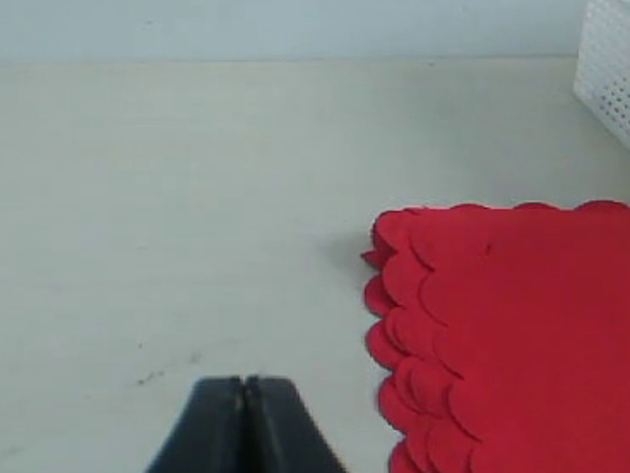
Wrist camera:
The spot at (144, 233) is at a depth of 0.490 metres.
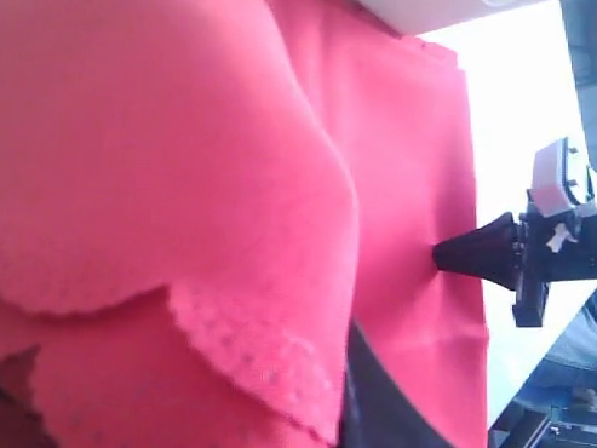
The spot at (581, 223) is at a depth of 0.420 metres.
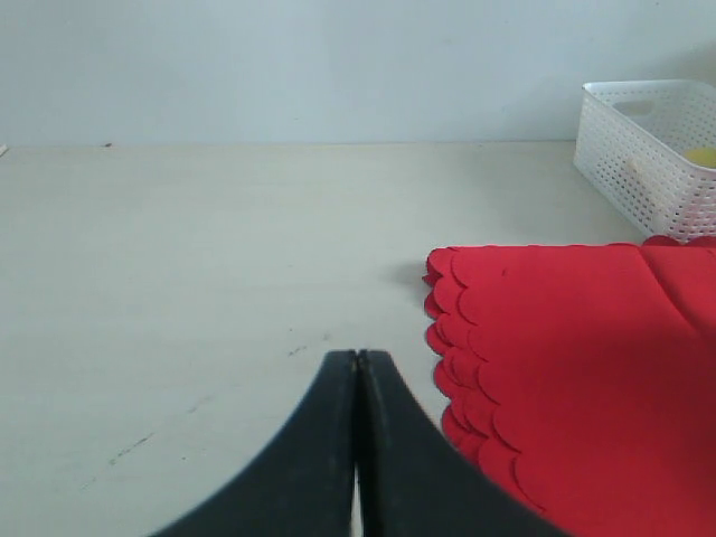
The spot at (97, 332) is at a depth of 0.407 metres.
